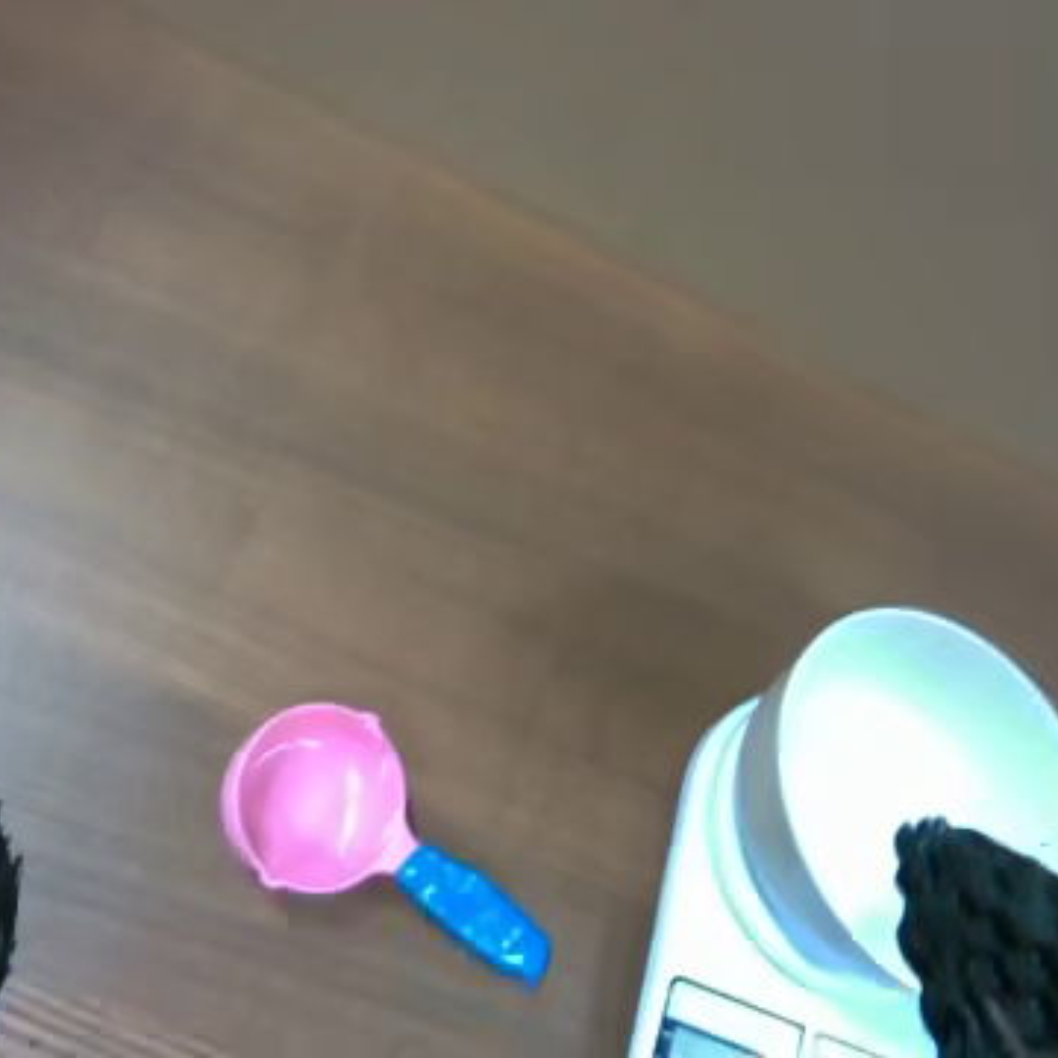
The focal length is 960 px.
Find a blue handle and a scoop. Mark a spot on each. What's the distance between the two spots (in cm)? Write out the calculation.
Blue handle: at (459, 897), depth ≈ 39.6 cm
Scoop: at (315, 824), depth ≈ 40.4 cm
Offset across the image ≈ 6.7 cm
Depth offset = 40.4 - 39.6 = 0.8 cm
Straight-line distance = √(offset across the image² + depth offset²) = √(6.7² + 0.8²) = 6.7 cm
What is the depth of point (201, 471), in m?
0.47
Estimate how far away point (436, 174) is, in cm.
60.6
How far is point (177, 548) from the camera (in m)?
0.45
